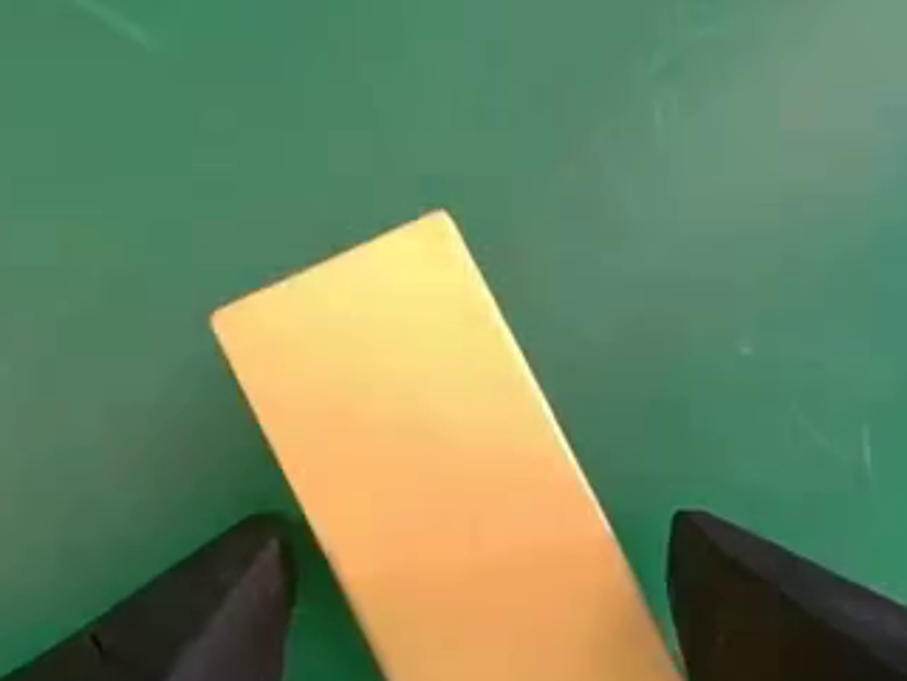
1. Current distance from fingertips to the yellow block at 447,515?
2 centimetres.
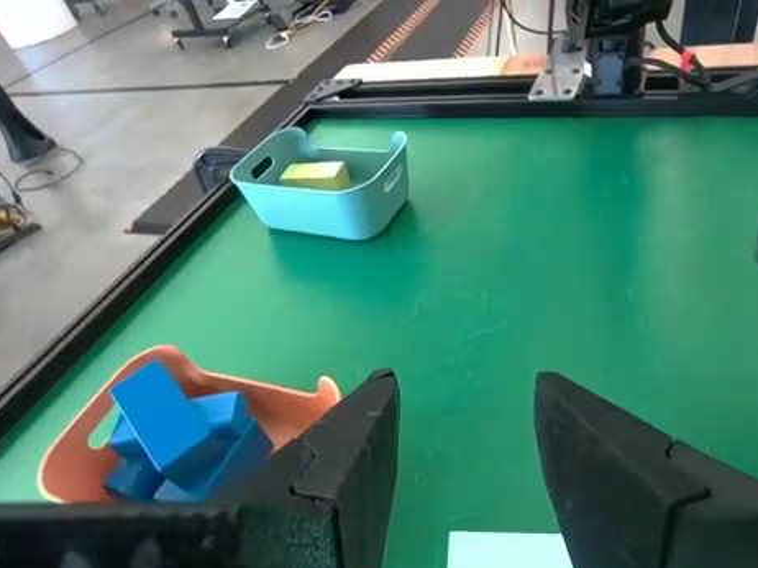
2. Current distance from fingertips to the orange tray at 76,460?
28 centimetres.
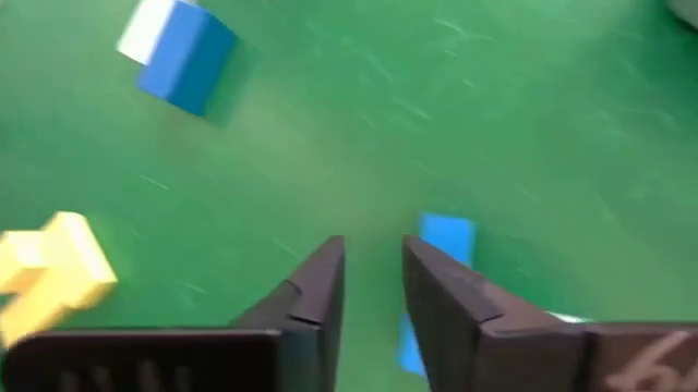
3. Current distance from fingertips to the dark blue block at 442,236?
7 centimetres.
